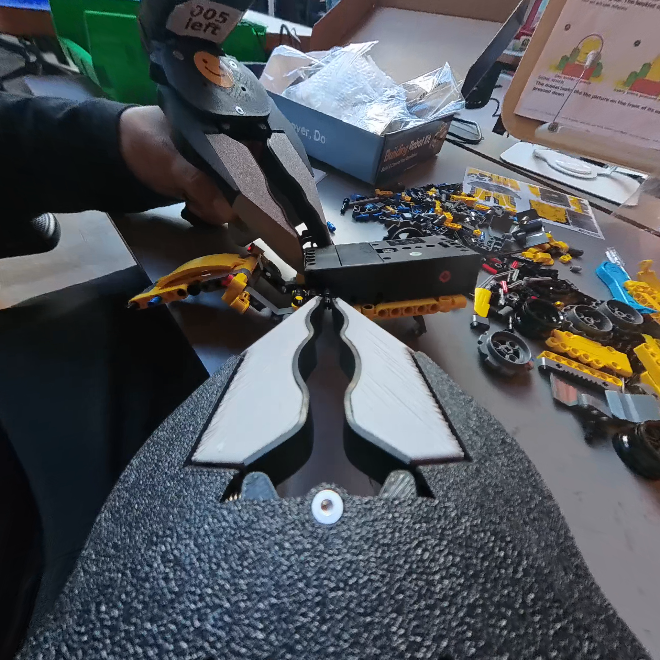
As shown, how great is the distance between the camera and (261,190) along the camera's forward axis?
183 mm

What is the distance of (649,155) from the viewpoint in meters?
0.370

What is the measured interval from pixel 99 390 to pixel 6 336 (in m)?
0.104

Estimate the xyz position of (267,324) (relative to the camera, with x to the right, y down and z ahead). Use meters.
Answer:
(-0.048, -0.004, 0.210)

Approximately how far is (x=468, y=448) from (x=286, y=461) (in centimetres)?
4.4

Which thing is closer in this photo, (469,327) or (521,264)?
(469,327)

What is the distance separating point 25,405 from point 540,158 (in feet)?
2.669

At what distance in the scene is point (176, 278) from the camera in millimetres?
179

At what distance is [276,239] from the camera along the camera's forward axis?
0.188 metres

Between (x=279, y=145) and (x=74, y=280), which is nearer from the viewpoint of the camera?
(x=279, y=145)

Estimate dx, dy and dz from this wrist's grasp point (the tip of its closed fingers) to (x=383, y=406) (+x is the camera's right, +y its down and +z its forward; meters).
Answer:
(0.015, 0.035, -0.076)

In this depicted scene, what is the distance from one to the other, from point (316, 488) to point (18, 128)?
0.327 metres

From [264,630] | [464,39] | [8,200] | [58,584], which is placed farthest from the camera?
[464,39]

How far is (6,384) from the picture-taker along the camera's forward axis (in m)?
0.228

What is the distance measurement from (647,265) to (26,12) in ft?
3.162

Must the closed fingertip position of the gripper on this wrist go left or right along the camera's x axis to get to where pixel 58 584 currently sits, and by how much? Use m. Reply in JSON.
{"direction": "left", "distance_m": 0.174}

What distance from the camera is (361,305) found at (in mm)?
167

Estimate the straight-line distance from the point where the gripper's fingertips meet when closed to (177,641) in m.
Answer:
0.130

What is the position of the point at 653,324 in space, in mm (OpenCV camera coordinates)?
(281, -5, 240)

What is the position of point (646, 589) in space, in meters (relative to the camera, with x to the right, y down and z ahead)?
(0.154, 0.127, 0.135)

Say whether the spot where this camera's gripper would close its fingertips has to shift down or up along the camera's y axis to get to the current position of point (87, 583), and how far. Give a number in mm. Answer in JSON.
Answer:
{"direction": "down", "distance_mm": 55}

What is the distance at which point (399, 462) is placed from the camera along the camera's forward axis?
0.064 meters

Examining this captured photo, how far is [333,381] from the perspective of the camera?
0.187 m

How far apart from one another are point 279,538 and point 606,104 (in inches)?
23.96

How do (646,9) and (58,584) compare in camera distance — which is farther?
(646,9)

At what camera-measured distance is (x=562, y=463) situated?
0.169m

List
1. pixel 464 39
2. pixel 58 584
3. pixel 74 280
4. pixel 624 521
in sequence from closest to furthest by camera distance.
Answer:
pixel 624 521 → pixel 58 584 → pixel 464 39 → pixel 74 280
